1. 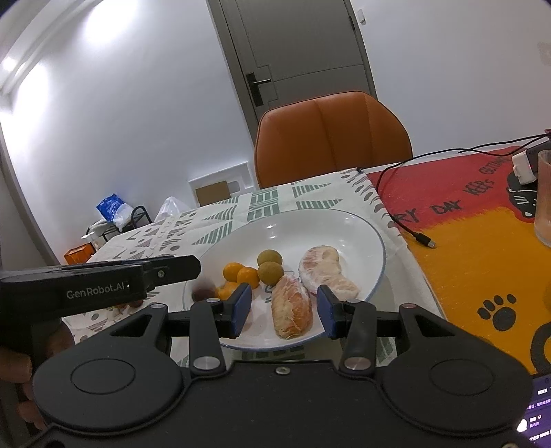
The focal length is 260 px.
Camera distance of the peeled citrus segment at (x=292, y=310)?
21.3 centimetres from the camera.
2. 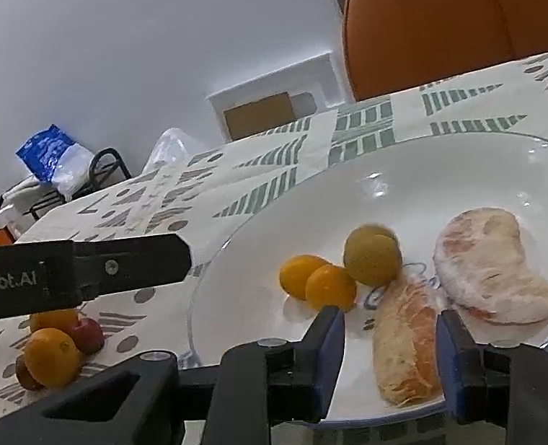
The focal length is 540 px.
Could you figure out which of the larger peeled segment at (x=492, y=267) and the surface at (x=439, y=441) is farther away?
It's the larger peeled segment at (x=492, y=267).
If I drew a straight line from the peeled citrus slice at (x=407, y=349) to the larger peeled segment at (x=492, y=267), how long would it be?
Somewhere around 5.5 centimetres.
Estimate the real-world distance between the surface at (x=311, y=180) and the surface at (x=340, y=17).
Estimated: 147.6 centimetres.
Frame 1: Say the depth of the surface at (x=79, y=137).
Approximately 158.4 centimetres.
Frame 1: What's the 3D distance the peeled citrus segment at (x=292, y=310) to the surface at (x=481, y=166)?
Looks like 47.2 centimetres.
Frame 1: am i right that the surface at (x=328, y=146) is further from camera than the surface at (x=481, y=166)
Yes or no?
Yes
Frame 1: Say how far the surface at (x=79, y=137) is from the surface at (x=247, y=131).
It's about 151.1 centimetres.
